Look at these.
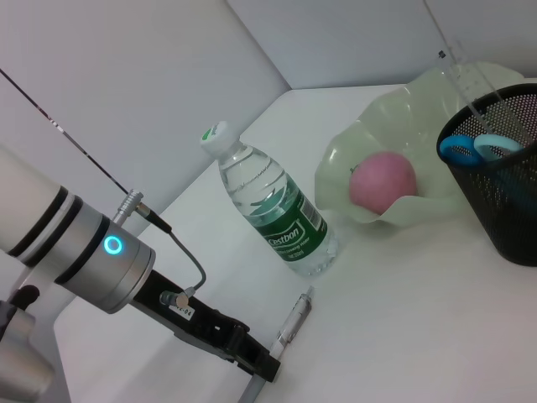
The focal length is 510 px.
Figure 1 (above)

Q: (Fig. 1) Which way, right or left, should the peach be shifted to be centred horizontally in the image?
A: left
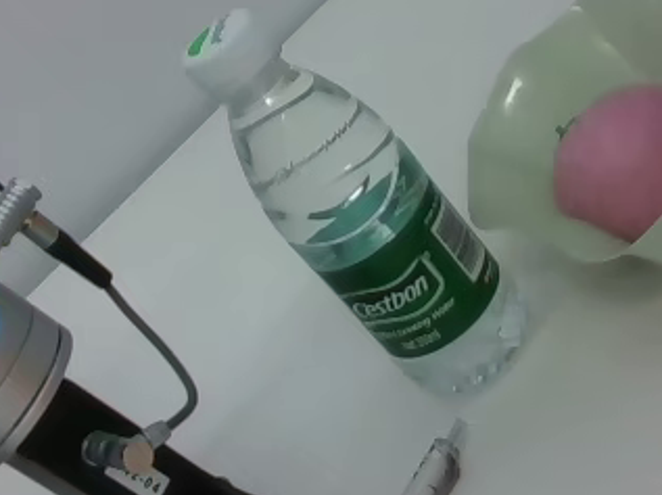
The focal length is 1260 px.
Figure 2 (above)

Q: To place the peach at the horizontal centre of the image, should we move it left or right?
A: left
